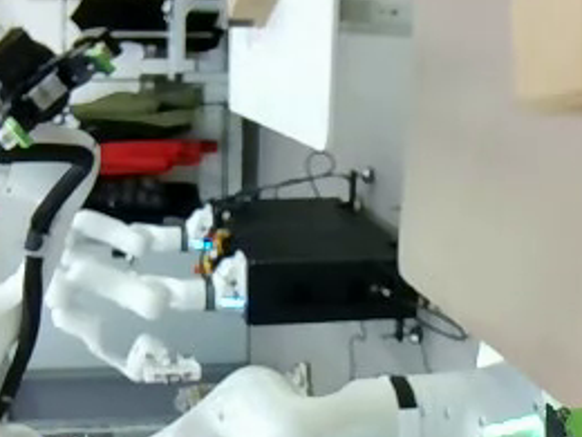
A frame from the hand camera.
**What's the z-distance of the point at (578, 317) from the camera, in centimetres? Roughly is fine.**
69 cm

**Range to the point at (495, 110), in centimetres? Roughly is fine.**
84 cm

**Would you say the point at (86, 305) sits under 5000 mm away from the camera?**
yes

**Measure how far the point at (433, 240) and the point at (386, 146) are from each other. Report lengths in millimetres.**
2532 mm

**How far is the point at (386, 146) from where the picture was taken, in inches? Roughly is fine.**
138 in

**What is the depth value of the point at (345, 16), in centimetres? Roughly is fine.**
175 cm

